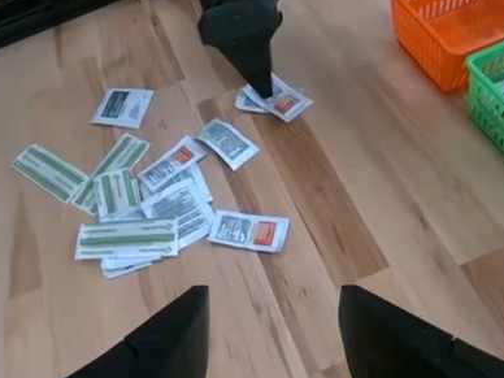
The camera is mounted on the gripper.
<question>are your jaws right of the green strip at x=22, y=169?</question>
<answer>yes</answer>
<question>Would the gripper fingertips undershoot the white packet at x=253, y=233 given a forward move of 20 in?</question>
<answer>no</answer>
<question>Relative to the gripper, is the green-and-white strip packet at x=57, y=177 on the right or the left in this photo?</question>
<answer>left</answer>
